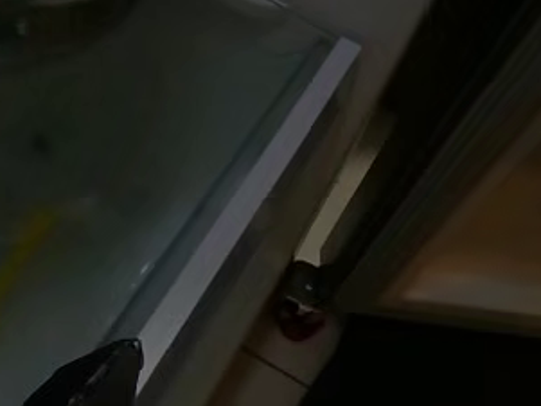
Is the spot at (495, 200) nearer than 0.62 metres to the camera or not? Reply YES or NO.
YES
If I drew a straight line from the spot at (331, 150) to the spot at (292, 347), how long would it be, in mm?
About 216 millimetres
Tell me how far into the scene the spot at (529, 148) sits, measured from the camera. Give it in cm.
About 39.7 centimetres
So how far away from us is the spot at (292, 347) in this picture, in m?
About 0.607 metres
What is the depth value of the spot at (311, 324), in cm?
About 60.9 centimetres
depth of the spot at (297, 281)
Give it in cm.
About 60.7 centimetres
